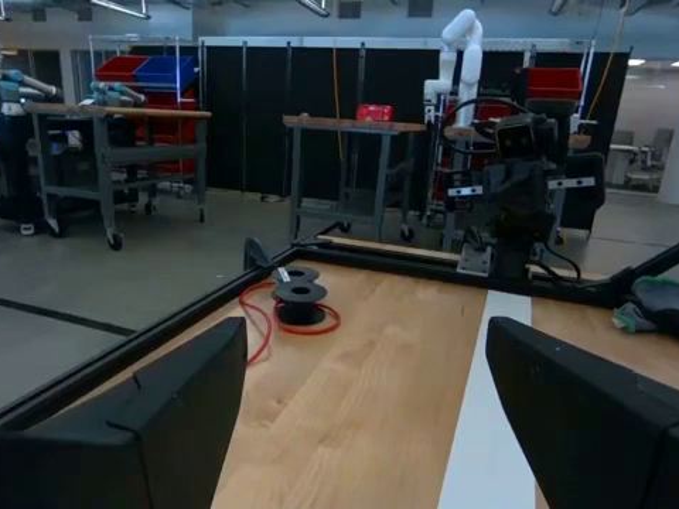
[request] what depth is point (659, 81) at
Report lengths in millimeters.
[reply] About 4282 mm.
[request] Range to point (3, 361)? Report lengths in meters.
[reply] About 1.770 m.
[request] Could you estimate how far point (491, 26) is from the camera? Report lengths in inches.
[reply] About 166.0 in.
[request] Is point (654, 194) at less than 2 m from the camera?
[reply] Nope.
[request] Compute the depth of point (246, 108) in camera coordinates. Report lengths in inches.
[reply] About 167.1 in.
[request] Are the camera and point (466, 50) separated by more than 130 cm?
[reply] Yep.
